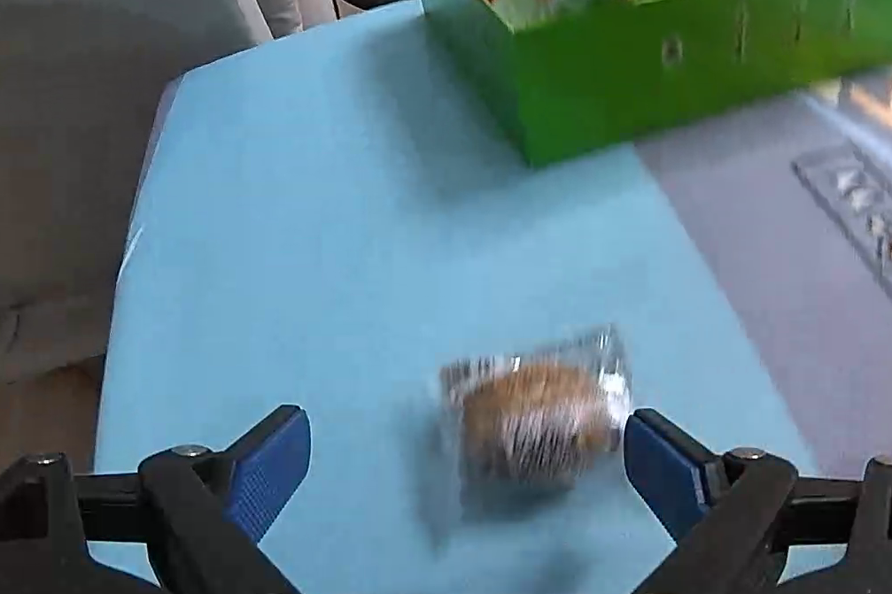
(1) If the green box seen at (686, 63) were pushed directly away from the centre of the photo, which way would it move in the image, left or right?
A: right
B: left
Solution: A
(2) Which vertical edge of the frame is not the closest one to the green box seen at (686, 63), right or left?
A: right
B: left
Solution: B
